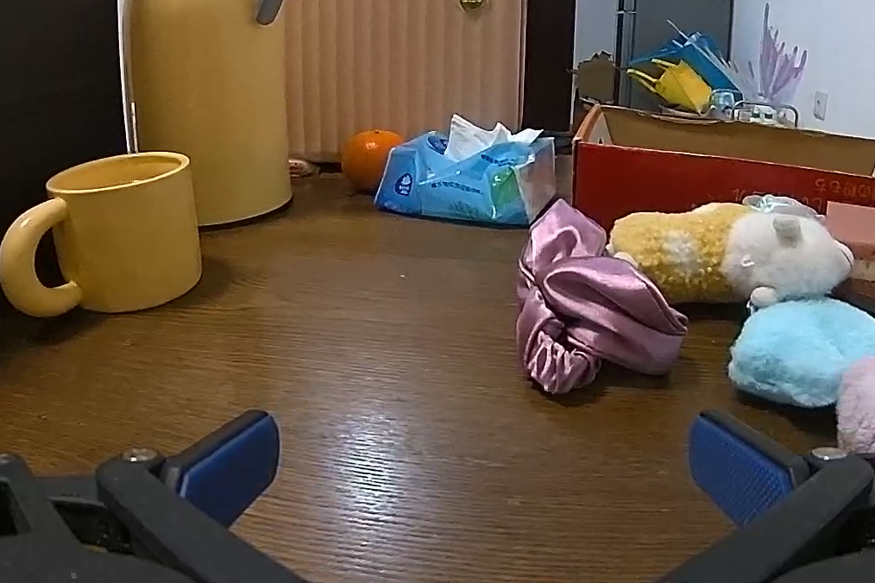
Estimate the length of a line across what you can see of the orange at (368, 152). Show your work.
Actual size ≈ 5.4 cm
Edge pixels: (351, 182), (381, 130)
Size in the image = √((381 - 351)² + (182 - 130)²) = 60 px
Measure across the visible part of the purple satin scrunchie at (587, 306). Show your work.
Actual size ≈ 6.5 cm
Edge pixels: (523, 367), (632, 267)
Size in the image = √((632 - 523)² + (367 - 267)²) = 148 px
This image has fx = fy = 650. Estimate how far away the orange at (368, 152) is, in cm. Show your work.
Depth = focal length × actual size / size in the image = 650 × 5.4 / 60 = 58.5 cm
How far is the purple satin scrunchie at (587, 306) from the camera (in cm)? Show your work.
Depth = focal length × actual size / size in the image = 650 × 6.5 / 148 = 28.5 cm
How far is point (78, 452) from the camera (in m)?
0.221
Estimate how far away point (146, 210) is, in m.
0.330
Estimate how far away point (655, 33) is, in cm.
294.8
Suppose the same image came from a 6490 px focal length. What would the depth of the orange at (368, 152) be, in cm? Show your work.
Depth = focal length × actual size / size in the image = 6490 × 5.4 / 60 = 584.1 cm
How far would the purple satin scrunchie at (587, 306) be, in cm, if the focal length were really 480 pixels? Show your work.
Depth = focal length × actual size / size in the image = 480 × 6.5 / 148 = 21.1 cm
